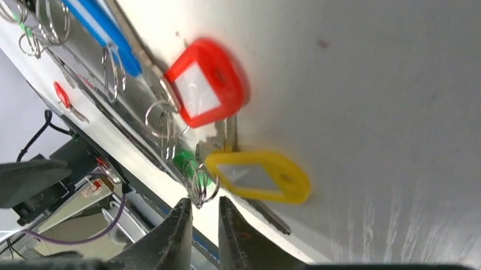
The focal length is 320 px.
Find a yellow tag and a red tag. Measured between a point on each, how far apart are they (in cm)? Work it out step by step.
Yellow tag: pixel (261, 175), depth ≈ 10.6 cm
Red tag: pixel (204, 76), depth ≈ 8.7 cm
Gap across the image ≈ 3.3 cm
Depth gap = 10.6 − 8.7 = 1.9 cm
Straight-line distance = √(gap across the image² + depth gap²) = √(3.3² + 1.9²) = 3.8 cm
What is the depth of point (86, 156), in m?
0.519
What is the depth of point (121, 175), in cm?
47.6
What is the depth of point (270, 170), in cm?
9.8
